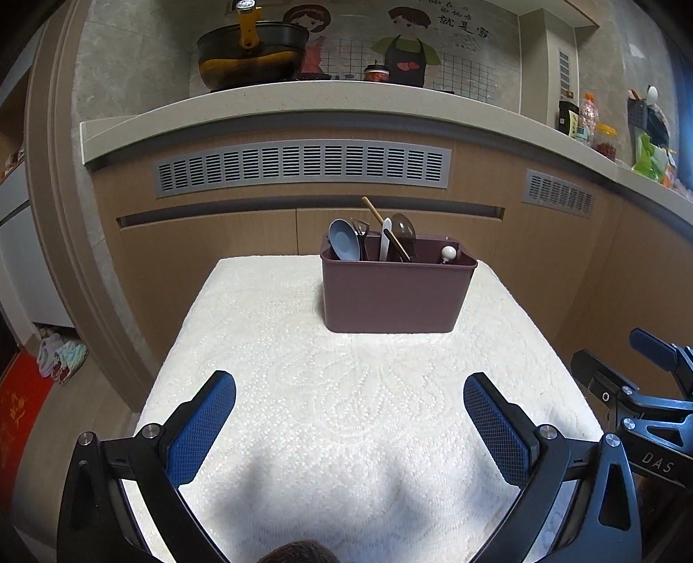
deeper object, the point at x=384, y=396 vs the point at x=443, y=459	the point at x=384, y=396
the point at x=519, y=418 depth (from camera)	3 inches
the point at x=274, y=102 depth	14 inches
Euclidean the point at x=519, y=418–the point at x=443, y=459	7 inches
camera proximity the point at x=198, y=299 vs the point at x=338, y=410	the point at x=338, y=410
